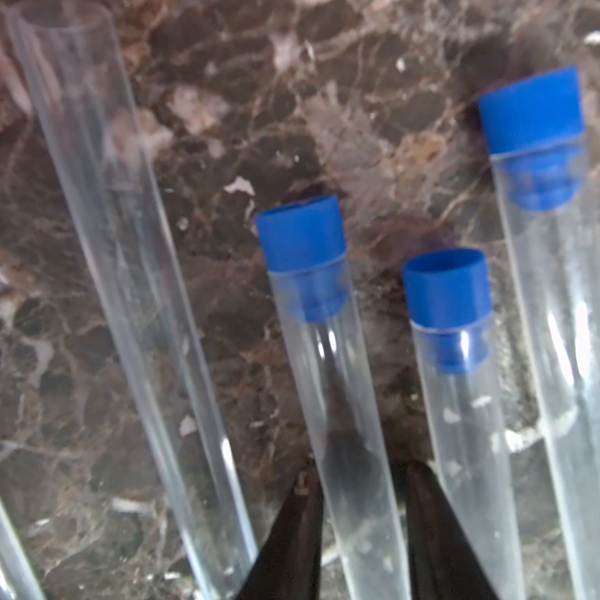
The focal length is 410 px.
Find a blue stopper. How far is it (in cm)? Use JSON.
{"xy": [531, 113], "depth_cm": 6.8}
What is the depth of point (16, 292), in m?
0.089
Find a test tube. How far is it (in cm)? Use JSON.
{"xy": [301, 231], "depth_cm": 7.5}
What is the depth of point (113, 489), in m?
0.099
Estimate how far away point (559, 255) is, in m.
0.081
